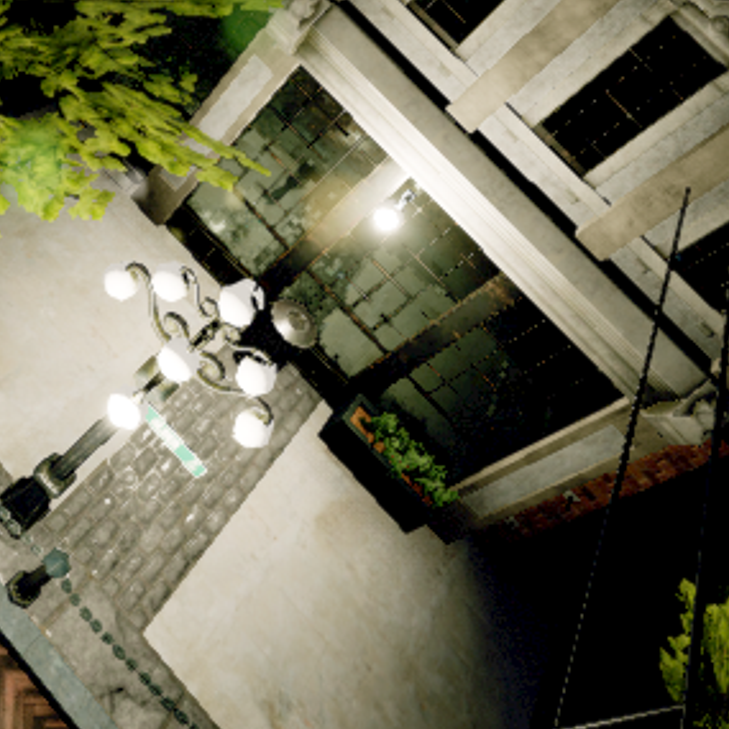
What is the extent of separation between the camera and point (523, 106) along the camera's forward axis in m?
7.52

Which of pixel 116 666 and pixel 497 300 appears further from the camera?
pixel 497 300

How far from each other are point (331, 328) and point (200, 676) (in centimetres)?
386

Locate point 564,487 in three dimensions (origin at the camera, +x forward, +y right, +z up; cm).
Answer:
(937, 191, -113)

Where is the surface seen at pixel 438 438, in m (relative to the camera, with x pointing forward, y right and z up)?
(9.96, 0.74, -0.74)

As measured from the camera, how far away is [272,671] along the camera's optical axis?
819cm

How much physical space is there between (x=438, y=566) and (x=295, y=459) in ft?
6.74

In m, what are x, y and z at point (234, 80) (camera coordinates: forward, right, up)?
(8.23, -1.35, 3.00)

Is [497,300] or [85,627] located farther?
[497,300]

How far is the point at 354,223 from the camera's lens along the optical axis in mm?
8749

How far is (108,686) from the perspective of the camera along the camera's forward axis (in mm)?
7063

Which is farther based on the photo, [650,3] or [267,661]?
[267,661]

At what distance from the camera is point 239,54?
28.0 ft

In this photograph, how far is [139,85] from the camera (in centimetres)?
928

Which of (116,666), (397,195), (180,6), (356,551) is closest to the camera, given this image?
(180,6)

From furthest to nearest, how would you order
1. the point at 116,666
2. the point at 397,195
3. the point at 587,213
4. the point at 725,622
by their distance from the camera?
the point at 397,195, the point at 587,213, the point at 116,666, the point at 725,622

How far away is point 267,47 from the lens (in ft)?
25.8

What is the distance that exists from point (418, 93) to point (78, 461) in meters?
4.39

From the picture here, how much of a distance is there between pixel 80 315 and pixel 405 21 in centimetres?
445

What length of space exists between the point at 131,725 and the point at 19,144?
16.7 feet

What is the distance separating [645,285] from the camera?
26.4ft

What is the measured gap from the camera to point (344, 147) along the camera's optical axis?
836 centimetres

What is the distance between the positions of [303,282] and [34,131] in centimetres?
562
